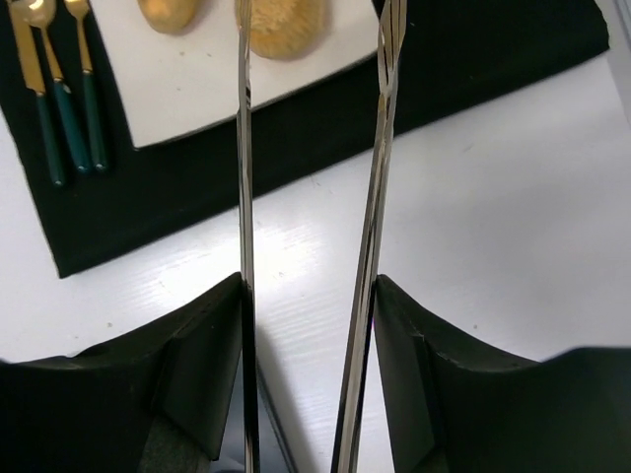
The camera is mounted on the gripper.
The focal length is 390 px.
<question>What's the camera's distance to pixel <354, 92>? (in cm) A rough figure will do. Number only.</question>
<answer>29</answer>
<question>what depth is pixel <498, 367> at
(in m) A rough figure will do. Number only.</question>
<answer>0.06</answer>
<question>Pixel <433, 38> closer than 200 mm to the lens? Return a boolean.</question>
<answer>false</answer>
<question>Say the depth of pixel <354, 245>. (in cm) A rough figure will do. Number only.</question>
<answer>31</answer>
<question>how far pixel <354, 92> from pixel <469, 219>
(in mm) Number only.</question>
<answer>129</answer>
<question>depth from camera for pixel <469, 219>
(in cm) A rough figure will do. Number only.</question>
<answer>29</answer>
